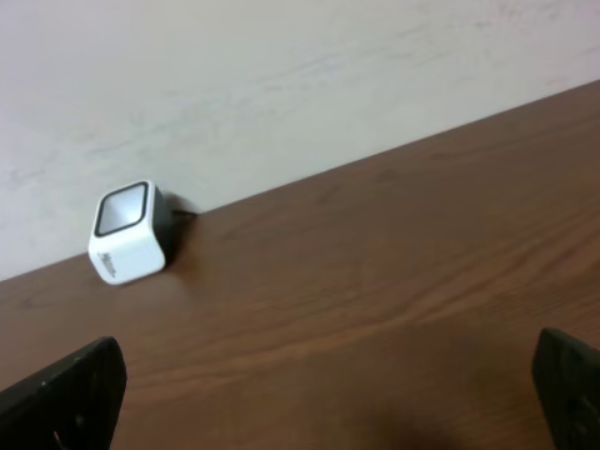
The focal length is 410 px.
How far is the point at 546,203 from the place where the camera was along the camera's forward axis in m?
0.36

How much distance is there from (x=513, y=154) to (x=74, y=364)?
1.584ft

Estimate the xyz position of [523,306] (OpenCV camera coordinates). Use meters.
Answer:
(0.161, 0.059, 0.282)

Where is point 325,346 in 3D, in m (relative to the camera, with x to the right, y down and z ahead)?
(0.021, 0.096, 0.318)

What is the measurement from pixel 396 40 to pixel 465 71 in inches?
4.07

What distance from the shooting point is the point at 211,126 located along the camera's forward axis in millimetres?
557

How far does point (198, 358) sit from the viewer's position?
1.188 feet

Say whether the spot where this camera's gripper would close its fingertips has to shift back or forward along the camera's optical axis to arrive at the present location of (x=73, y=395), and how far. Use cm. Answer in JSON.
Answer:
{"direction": "back", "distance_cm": 1.7}

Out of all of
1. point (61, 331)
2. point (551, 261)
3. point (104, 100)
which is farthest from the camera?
point (104, 100)

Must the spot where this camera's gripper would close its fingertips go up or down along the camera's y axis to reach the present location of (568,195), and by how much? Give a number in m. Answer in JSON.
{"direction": "up", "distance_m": 0.062}

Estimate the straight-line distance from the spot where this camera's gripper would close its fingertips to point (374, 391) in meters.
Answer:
0.20

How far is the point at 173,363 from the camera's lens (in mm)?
369

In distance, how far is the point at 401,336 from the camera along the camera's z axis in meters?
0.30

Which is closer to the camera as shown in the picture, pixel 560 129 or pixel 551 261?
pixel 551 261

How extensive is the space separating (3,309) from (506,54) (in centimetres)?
76.8

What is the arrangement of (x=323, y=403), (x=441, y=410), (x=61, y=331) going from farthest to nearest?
(x=61, y=331)
(x=323, y=403)
(x=441, y=410)

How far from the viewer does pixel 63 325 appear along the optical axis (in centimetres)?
49.0

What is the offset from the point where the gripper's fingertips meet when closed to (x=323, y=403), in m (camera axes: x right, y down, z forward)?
(0.011, 0.088, 0.183)

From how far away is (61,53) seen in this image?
0.51 metres

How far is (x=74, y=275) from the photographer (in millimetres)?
595

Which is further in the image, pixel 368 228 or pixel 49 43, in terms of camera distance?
pixel 49 43

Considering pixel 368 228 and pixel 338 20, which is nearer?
pixel 368 228

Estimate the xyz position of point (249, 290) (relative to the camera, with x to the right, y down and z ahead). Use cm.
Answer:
(-5.1, 6.7, 41.7)

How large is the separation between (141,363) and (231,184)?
289 mm

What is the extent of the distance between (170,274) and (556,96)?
0.56 meters

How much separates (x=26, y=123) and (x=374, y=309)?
0.52 m

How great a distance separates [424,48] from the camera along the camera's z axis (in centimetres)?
50.7
